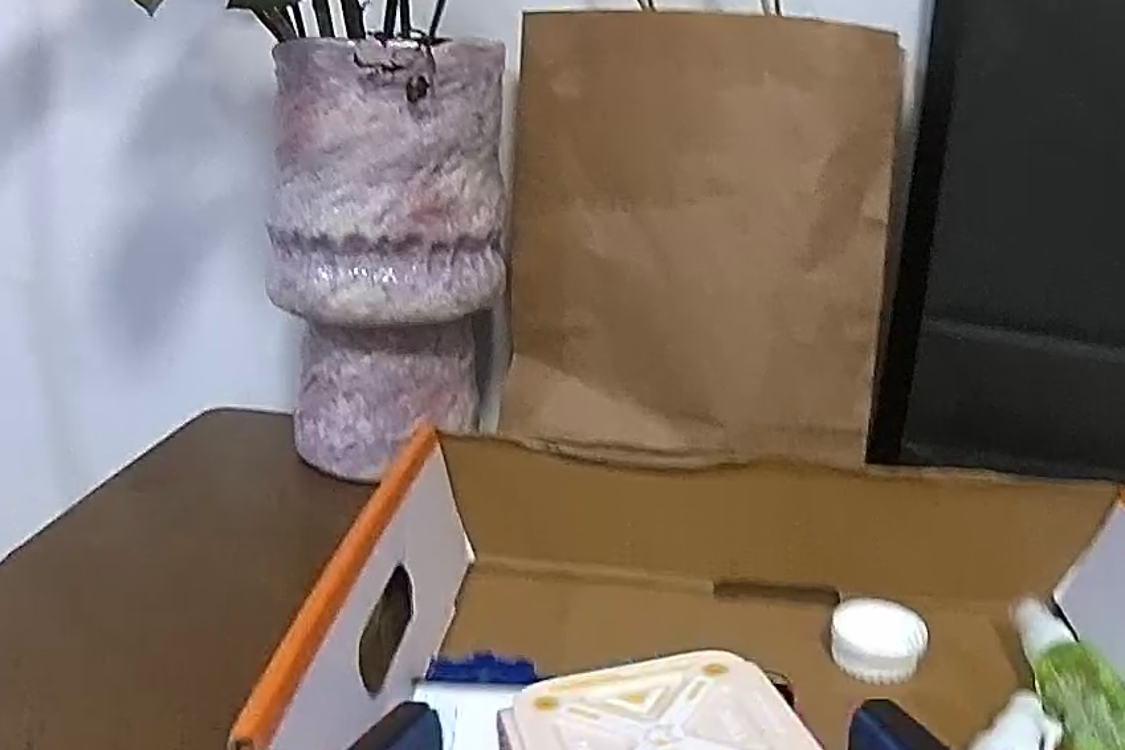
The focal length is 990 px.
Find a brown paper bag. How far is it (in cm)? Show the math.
Position in the image: (702, 163)
Edge pixels: (517, 146), (890, 174)
Apparent size = sqrt((890 - 517)^2 + (174 - 146)^2) = 374 px
Real size ≈ 19.9 cm
Depth = focal length * real size / apparent size = 990 * 19.9 / 374 = 52.7 cm
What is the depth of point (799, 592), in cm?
45.0
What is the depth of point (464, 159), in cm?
46.9
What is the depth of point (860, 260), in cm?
49.2
